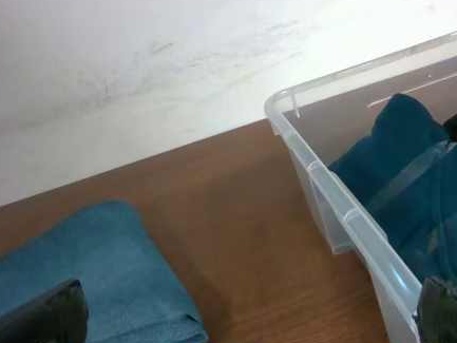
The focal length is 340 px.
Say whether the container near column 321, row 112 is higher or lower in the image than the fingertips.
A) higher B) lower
A)
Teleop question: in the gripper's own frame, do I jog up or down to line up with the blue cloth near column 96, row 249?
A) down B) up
A)
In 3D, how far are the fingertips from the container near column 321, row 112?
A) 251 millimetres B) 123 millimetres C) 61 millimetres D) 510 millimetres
A)
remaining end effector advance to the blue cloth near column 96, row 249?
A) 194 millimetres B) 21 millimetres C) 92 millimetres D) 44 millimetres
A)
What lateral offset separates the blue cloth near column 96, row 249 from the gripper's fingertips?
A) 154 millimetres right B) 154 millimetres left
B)
